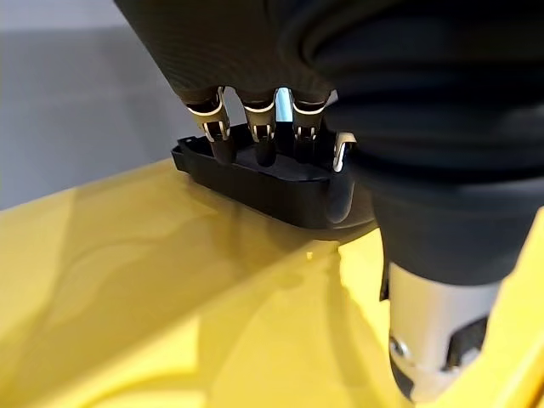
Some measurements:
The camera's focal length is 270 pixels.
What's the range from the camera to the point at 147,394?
Approximately 104 millimeters.

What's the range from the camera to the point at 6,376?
Approximately 116 millimeters.

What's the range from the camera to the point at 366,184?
Approximately 63 millimeters.

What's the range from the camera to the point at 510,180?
Approximately 46 millimeters.

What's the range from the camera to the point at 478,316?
Approximately 65 millimeters.

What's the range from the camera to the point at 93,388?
Approximately 108 millimeters.

